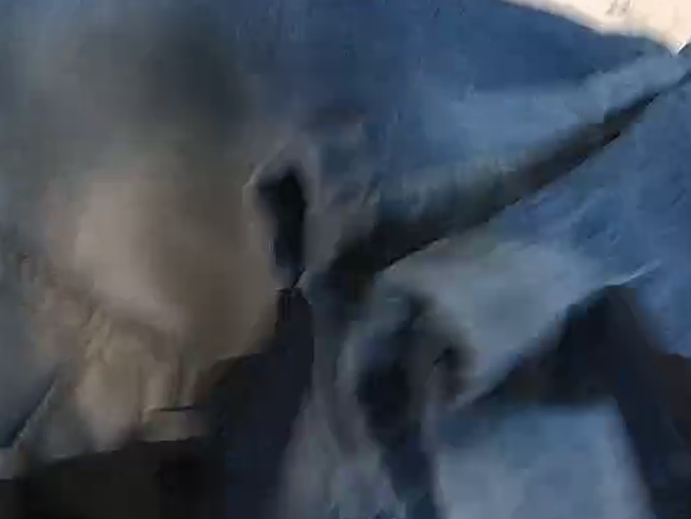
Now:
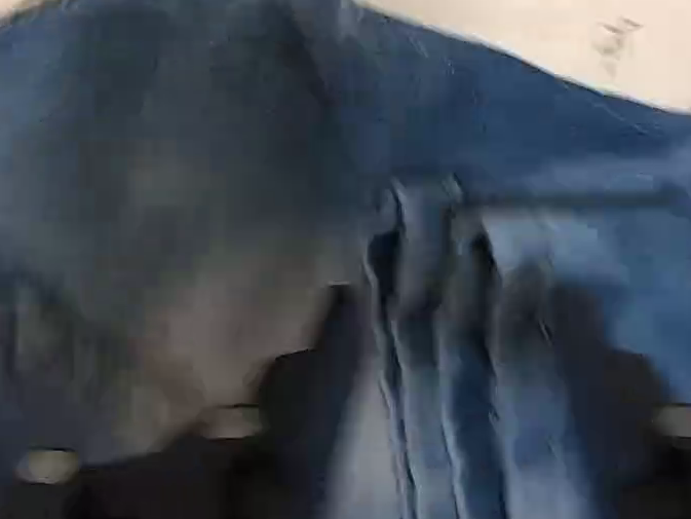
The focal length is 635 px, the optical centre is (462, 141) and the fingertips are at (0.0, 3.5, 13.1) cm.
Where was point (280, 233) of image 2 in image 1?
[184, 129]
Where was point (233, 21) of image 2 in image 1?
out of view
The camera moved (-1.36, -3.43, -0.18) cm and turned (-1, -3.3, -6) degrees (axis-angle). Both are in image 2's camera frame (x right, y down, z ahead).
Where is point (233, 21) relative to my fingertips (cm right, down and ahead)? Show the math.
In image 1: out of view, so can't triangulate
Estimated depth: about 13.2 cm
Right of the camera: about -5.1 cm
Down from the camera: about -2.7 cm
Offset = (right, down, depth) - fingertips = (-5.1, -2.7, 13.2) - (0.0, 3.5, 13.1) = (-5.1, -6.2, 0.1) cm
Between the fingers? no
